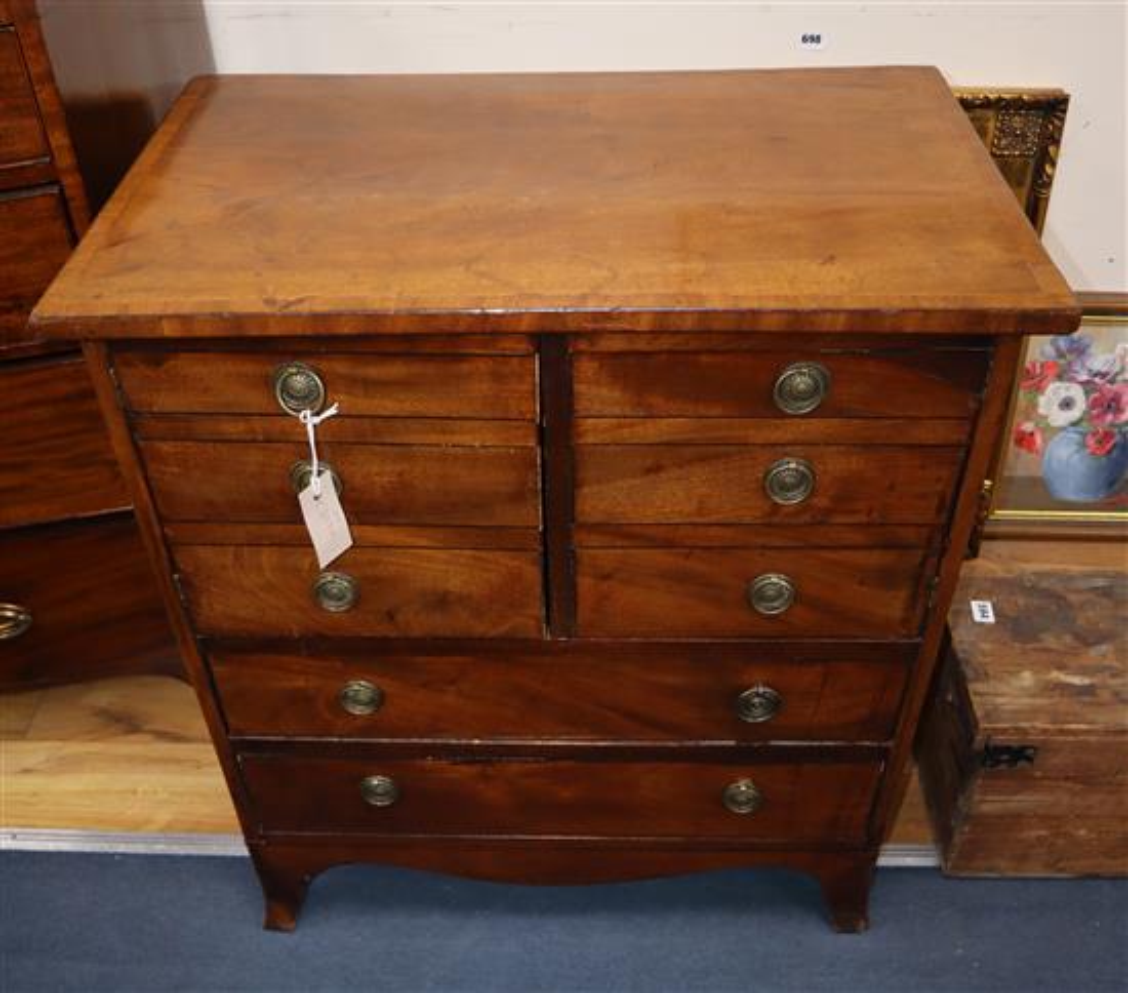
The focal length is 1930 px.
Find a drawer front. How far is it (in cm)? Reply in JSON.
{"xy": [556, 694], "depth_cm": 162.8}
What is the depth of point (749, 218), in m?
1.46
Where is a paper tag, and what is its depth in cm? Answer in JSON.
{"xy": [325, 522], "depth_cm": 147.3}
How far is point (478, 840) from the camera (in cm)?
176.6
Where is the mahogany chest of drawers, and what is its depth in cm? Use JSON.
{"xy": [562, 454], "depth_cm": 144.4}
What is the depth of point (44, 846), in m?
1.98
